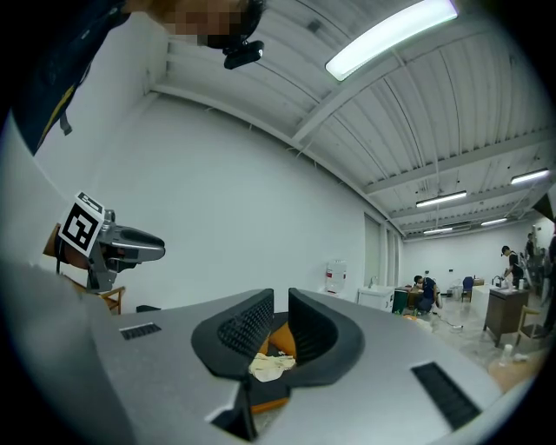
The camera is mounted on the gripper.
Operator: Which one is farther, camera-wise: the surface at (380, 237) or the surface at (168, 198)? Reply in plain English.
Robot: Probably the surface at (380, 237).
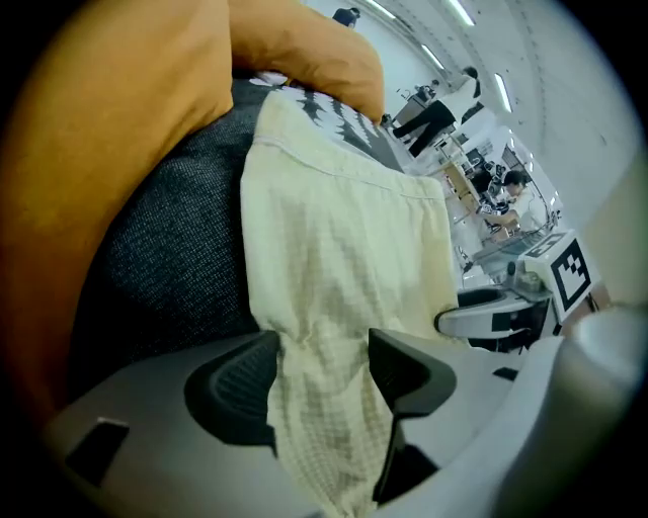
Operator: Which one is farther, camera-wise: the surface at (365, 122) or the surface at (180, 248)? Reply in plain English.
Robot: Probably the surface at (365, 122).
